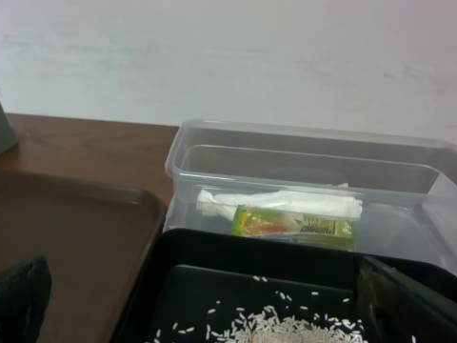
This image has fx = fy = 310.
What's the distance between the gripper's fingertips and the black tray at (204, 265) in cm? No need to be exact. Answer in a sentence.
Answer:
I estimate 23 centimeters.
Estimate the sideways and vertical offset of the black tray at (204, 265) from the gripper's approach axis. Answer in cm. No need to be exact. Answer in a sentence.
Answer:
Shift 1 centimeter right and 15 centimeters down.
